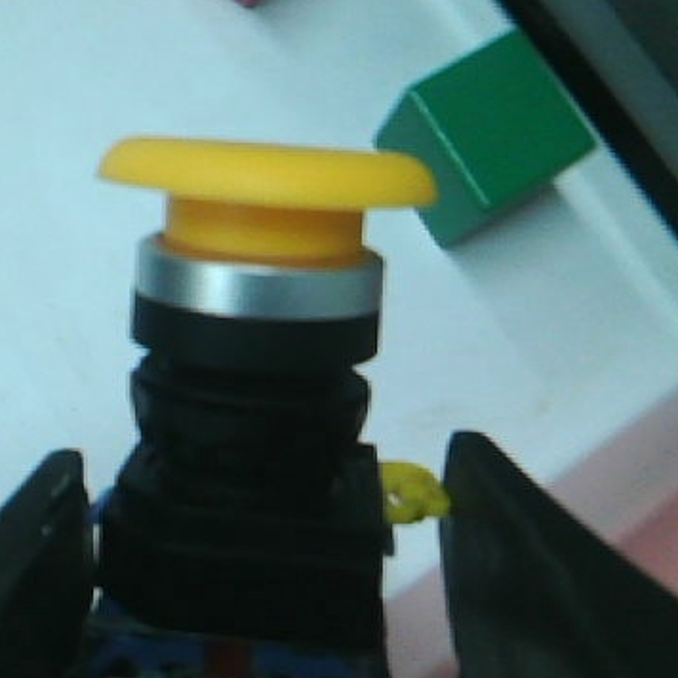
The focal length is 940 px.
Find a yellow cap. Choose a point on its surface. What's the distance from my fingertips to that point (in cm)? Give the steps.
Where the fingertips would meet: at (282, 515), depth ≈ 11.7 cm
Yellow cap: at (246, 202), depth ≈ 9.1 cm
Forward = object depth - fingertip depth = 9.1 - 11.7 = -2.6 cm
Right of the fingertips ≈ -0.4 cm
Down from the fingertips ≈ -3.7 cm
Distance = √(forward² + right² + down²) = √((-2.6)² + (-0.4)² + (-3.7)²) = 4.5 cm
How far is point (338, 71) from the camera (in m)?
0.36
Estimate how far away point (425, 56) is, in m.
0.37
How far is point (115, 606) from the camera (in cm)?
9.9
